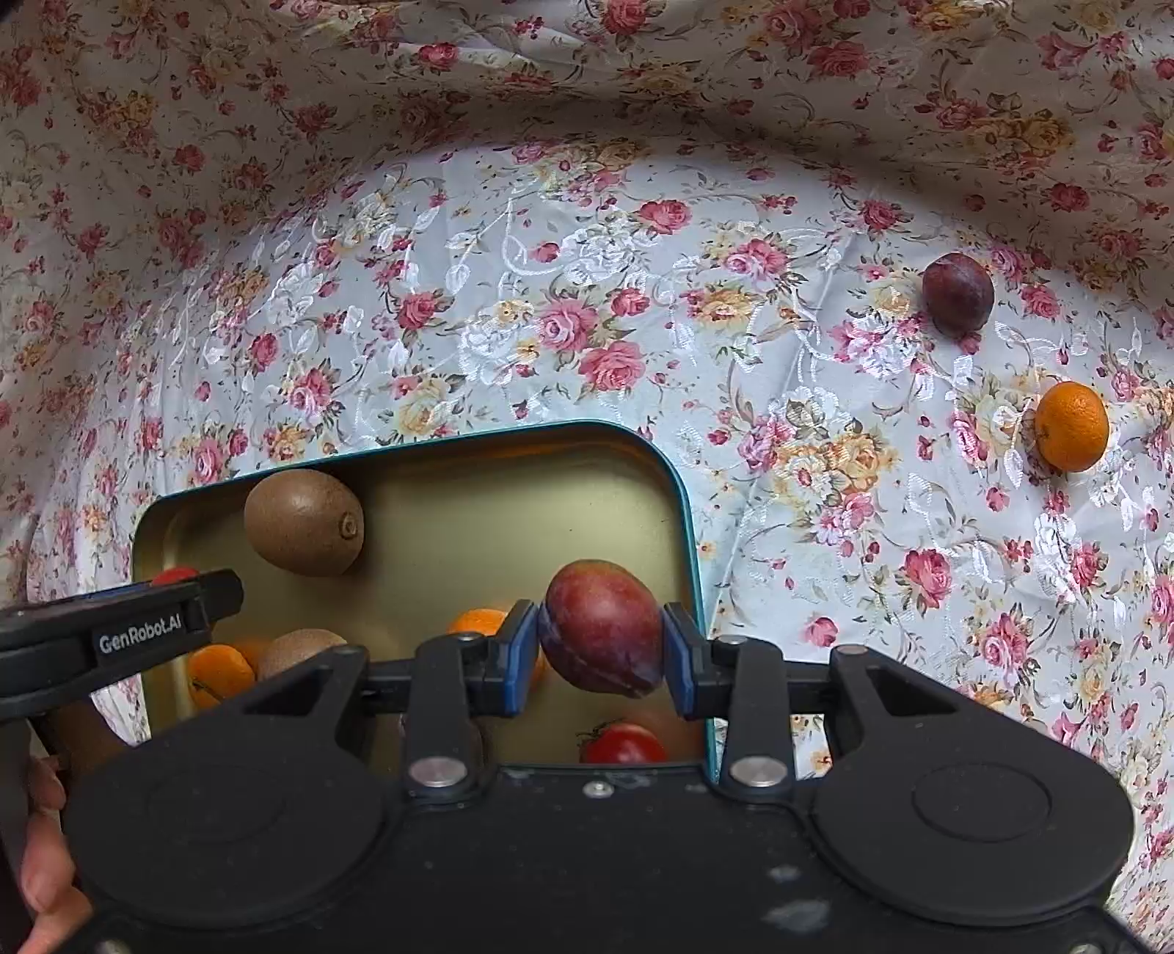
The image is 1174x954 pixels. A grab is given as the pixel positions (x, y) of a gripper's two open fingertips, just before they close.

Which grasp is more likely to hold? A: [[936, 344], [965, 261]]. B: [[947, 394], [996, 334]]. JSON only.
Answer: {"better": "A", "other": "slips"}

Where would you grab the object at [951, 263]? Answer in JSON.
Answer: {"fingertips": [[912, 263], [991, 337]]}

